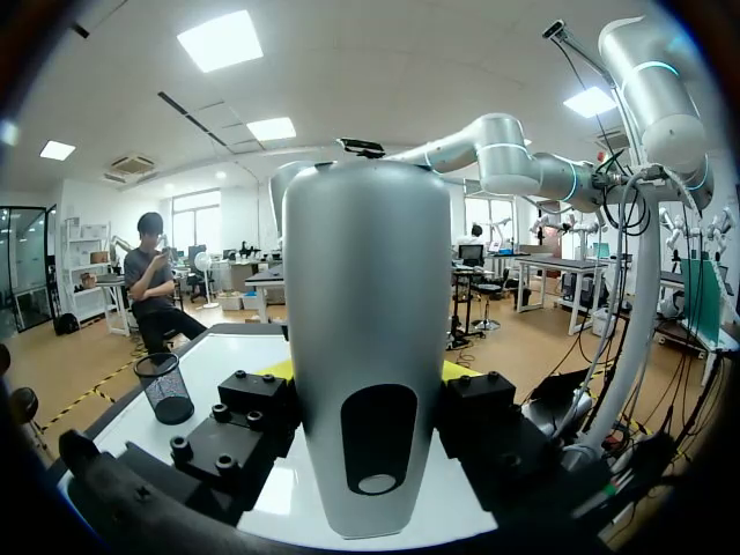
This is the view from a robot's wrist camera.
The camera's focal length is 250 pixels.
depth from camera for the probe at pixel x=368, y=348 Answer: approx. 68 millimetres
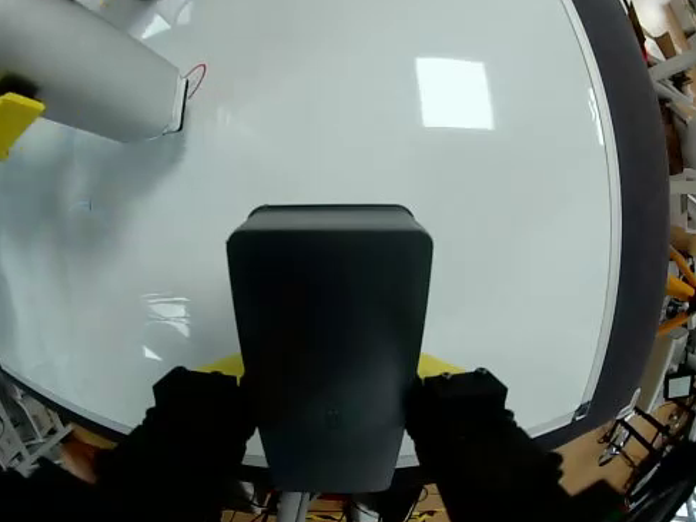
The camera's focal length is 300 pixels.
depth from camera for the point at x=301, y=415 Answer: approx. 84 millimetres
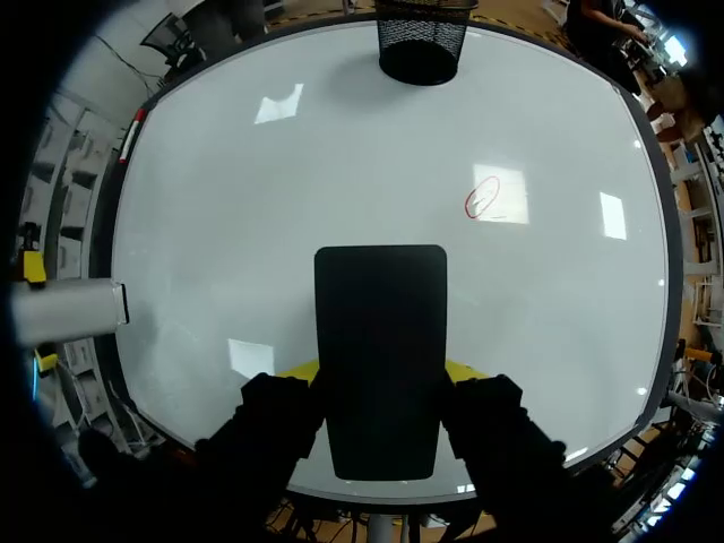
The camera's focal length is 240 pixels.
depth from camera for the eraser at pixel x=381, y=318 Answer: approx. 84 millimetres
